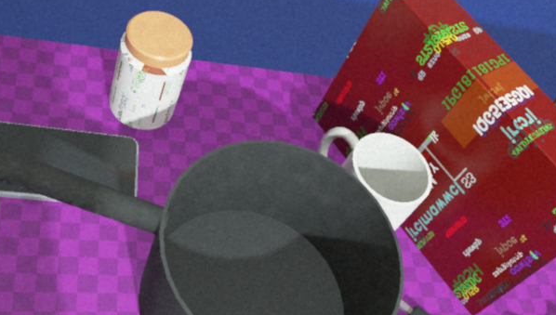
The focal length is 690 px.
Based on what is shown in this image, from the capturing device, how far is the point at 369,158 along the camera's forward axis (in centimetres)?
68.3

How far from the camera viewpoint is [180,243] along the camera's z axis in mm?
635

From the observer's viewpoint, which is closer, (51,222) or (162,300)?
(162,300)

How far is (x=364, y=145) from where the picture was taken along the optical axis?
655mm

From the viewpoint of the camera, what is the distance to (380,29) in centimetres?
65.4

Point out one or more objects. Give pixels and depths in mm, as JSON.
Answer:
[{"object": "pot", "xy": [243, 255], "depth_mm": 648}, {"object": "jar", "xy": [150, 70], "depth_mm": 624}]

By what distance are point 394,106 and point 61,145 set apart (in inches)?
12.61

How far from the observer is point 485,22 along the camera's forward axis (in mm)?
2112

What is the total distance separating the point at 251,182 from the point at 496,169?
21.9 cm

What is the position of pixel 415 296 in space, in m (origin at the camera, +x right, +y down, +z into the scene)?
(0.137, 0.139, 0.689)

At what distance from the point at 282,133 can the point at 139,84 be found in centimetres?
18.2

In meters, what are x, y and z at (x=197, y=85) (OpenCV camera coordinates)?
(-0.088, -0.078, 0.754)

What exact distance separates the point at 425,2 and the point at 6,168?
1.266 ft

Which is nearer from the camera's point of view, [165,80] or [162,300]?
[162,300]

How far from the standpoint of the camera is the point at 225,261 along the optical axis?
0.639 m

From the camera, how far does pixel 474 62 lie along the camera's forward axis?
60.2 centimetres

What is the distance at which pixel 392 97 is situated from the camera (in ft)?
2.210
